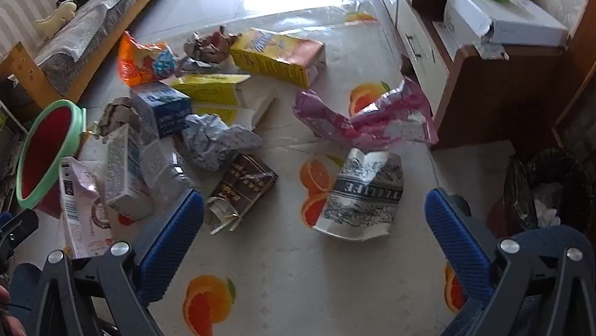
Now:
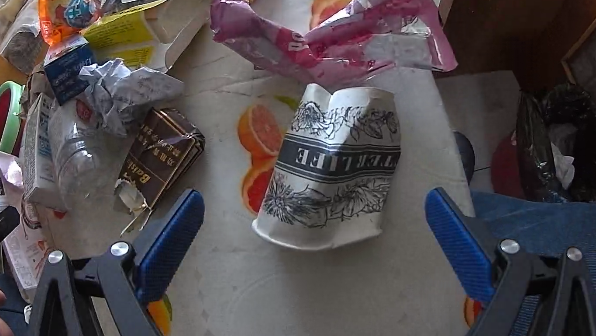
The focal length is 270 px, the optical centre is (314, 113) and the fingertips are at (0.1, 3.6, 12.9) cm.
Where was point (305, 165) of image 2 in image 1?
[350, 191]
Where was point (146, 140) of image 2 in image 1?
[238, 173]
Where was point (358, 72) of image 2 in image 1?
[380, 143]
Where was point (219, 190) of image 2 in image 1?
[285, 211]
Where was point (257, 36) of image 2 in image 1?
[323, 117]
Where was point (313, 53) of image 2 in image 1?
[355, 130]
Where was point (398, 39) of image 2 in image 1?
[405, 124]
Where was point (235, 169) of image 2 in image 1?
[297, 198]
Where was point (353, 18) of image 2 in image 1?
[379, 110]
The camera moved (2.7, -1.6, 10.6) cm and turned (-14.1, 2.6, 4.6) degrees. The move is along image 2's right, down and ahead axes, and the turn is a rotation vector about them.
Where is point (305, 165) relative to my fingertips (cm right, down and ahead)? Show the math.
Match in image 1: (350, 191)
Lens distortion: small
Corrected for the turn = (350, 191) rotated by (14.1, -2.6, -4.6) degrees = (340, 120)
Disparity in y = 120 − 165 = -45 px
Pixels from centre = 120 − 113 = 7 px
Depth = (focal length × move down − pixels from centre × move ahead) / disparity = (270 × (-1.6) − 7 × 10.6) / (-45) = (-432 − 74.2) / (-45) = -506.2 / (-45) = 11.2 cm
Right of the camera = (x − centre x) × depth / focal length = (305 − 314) × 11.2 / 270 = -0.4 cm
Down from the camera = (y − centre y) × depth / focal length = (165 − 113) × 11.2 / 270 = 2.2 cm
From the fingertips = (right, down, depth) − fingertips = (-0.4, 2.2, 11.2) − (0.1, 3.6, 12.9) = (-0.5, -1.4, -1.7) cm
If I closed now, would that point be between the fingertips? no
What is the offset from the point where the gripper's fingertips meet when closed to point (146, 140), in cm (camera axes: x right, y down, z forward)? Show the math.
Match in image 1: (238, 173)
Lens distortion: too large to triangulate
Estimated depth ≈ 15.3 cm
Right of the camera ≈ -11.1 cm
Down from the camera ≈ 1.8 cm
From the fingertips = (right, down, depth) − fingertips = (-11.1, 1.8, 15.3) − (0.1, 3.6, 12.9) = (-11.2, -1.8, 2.4) cm
If I closed now, would that point be between the fingertips? no
